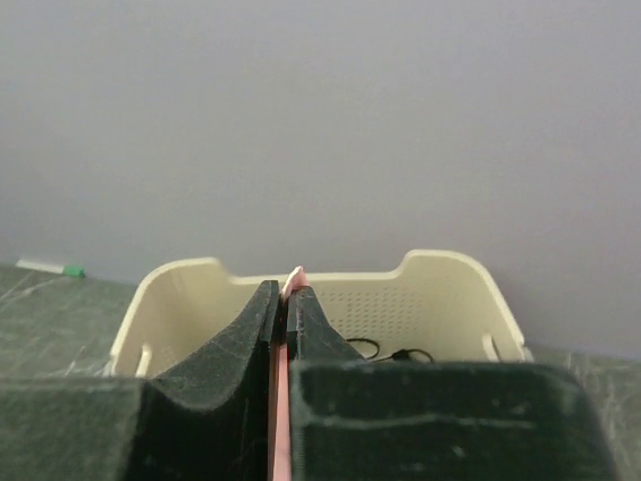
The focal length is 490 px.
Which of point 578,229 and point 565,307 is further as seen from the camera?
point 565,307

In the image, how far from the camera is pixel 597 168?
1.629 ft

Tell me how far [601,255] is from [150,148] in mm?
545

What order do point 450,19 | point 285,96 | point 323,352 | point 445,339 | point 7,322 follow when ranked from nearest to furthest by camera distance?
1. point 323,352
2. point 450,19
3. point 285,96
4. point 445,339
5. point 7,322

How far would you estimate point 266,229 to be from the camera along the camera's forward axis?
0.65 metres

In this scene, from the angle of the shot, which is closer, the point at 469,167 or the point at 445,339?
the point at 469,167

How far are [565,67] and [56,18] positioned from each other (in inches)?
19.96

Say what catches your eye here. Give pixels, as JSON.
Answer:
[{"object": "bra", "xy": [296, 283]}]

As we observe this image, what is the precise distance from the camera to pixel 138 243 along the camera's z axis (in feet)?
2.35

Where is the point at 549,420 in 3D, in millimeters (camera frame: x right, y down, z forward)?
(15, 12, 33)

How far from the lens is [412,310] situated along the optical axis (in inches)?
22.93

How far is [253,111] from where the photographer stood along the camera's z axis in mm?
533

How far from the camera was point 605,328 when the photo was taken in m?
0.64

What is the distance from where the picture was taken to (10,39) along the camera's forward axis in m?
0.53

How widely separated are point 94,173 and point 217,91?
0.763 ft

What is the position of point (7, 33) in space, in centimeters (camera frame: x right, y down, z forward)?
(-34.7, -22.9, 52.7)

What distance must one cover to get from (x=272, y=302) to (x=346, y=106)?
413 millimetres

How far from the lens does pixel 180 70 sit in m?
0.52
